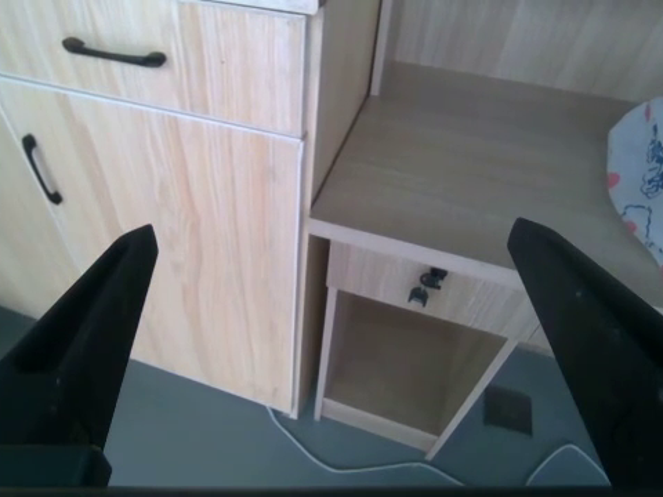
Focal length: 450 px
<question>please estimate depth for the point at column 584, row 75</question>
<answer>0.741 m.</answer>
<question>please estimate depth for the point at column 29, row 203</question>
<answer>0.670 m.</answer>
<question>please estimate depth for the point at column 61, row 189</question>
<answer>0.624 m.</answer>
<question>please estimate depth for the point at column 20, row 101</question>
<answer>0.528 m.</answer>
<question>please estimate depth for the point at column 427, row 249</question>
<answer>0.524 m.</answer>
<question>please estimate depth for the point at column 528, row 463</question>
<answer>0.985 m.</answer>
